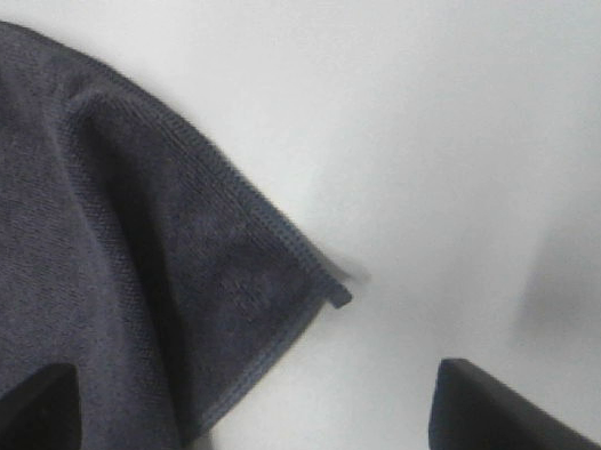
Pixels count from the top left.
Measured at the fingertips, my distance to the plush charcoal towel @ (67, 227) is 13 centimeters.
